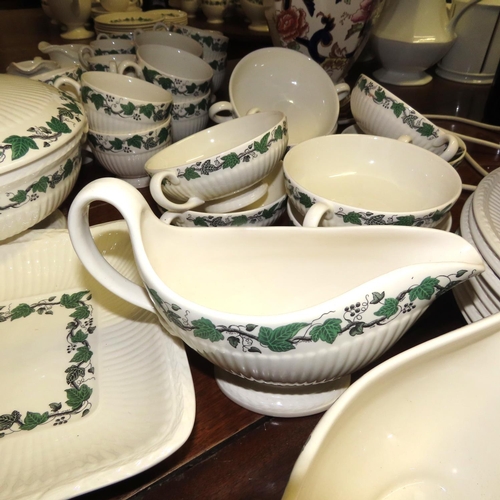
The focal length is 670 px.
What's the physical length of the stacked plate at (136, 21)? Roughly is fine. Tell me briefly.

I'd guess 12 centimeters.

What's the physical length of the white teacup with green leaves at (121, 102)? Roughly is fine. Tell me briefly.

I'd guess 9 centimeters.

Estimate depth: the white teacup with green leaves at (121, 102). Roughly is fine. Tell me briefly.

Close to 49 centimeters.

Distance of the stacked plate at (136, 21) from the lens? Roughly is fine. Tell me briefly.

About 89 centimeters.

